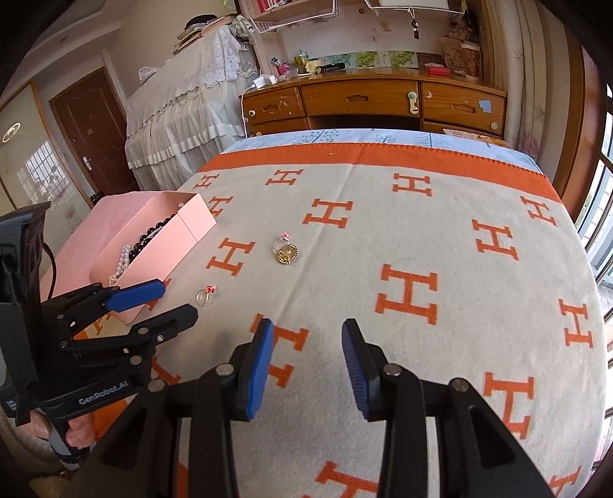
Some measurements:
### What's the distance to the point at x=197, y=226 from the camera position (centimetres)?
That's 26cm.

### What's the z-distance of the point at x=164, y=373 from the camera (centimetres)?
The depth is 16cm.

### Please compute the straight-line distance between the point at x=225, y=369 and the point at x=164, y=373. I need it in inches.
Just about 5in.

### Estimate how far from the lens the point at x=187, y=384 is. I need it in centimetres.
Looks like 7cm.

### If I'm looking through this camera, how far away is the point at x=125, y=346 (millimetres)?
Its depth is about 101mm.

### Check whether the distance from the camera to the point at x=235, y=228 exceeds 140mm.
Yes

